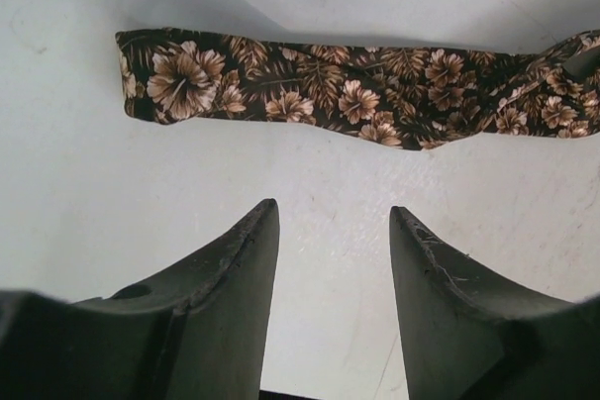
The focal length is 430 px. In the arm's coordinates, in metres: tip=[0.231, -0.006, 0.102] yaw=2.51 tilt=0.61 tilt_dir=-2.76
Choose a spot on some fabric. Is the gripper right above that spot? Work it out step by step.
Fabric: at (412, 98)
Going straight down, the gripper lands at: (270, 135)
Gap right in the image ≈ 0.085 m
Gap up in the image ≈ 0.015 m
Image right, in the arm's axes = (cos(yaw), sin(yaw)) = (cos(2.51), sin(2.51)) = (-0.807, 0.590)
Image up, in the arm's axes = (-sin(yaw), cos(yaw)) = (-0.590, -0.807)
Move = gap right · image right + gap up · image up = 0.085 · (-0.807, 0.590) + 0.015 · (-0.590, -0.807) = (-0.077, 0.038) m
New position = tip + move = (0.231, -0.006) + (-0.077, 0.038) = (0.154, 0.032) m
Length of the move = √((-0.077)² + 0.038²) = 0.086 m
Lined up (within 0.02 m)? 0.086 ≥ 0.02, so no
